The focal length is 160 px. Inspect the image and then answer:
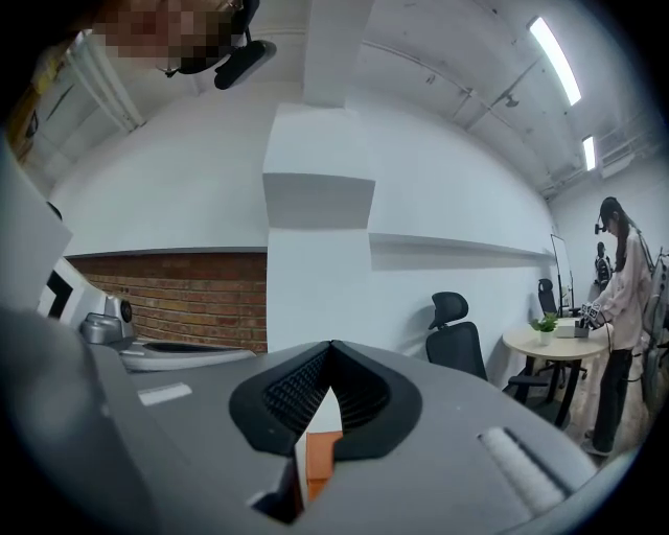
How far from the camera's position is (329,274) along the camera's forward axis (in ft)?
1.970

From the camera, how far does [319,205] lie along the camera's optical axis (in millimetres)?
570

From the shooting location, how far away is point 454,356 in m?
0.626

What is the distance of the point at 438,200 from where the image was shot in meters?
0.832

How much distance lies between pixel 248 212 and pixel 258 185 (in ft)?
0.506

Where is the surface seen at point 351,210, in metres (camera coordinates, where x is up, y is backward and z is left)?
(0.214, -0.601, -0.075)

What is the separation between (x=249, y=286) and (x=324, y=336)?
44.5 cm

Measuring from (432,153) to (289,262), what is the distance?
4.337 feet

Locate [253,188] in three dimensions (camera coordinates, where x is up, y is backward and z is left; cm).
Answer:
(36.7, -66.9, 38.2)

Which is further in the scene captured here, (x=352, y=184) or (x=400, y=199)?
(x=400, y=199)

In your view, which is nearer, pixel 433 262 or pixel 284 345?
pixel 284 345

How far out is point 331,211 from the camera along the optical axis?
59.3cm

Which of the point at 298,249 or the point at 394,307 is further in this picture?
the point at 394,307

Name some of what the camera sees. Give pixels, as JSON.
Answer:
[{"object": "box", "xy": [320, 460]}]

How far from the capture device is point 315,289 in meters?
0.581

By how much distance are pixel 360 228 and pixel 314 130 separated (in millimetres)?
474

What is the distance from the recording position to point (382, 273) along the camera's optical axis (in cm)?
83.9

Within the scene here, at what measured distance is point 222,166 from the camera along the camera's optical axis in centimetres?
66.5
